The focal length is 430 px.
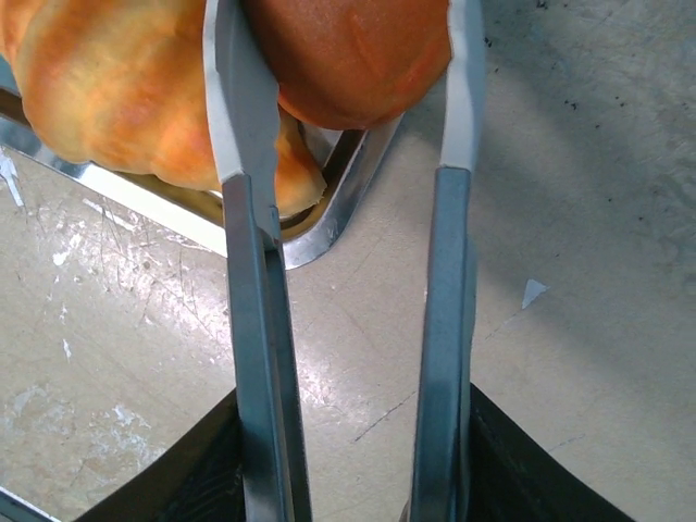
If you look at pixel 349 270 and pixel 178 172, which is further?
pixel 349 270

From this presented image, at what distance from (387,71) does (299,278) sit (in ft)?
0.32

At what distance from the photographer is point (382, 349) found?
19.6cm

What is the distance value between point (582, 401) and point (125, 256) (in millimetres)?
221

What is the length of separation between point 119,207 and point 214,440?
154 millimetres

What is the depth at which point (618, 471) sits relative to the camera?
201 millimetres

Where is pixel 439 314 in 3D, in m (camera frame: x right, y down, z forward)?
(0.017, 0.010, 0.078)

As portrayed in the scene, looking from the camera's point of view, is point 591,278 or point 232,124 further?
point 591,278

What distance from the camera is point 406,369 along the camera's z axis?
7.75 inches

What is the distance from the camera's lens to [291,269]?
192mm

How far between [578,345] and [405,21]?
156mm

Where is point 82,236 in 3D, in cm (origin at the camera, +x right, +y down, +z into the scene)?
(-12.2, -1.0, 19.4)

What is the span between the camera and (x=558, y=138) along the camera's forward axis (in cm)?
17.6

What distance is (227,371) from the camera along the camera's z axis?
0.20 m

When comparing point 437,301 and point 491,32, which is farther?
point 491,32

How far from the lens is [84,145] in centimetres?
15.0

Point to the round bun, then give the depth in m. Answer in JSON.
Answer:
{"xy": [348, 49], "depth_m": 0.119}

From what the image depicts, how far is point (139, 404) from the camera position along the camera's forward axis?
8.14 inches
